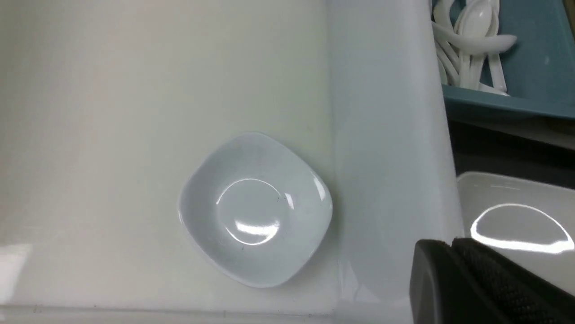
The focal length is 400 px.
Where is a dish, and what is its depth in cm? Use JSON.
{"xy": [254, 200], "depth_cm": 39.5}
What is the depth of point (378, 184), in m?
0.349
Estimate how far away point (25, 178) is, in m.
0.346
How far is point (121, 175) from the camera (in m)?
0.369
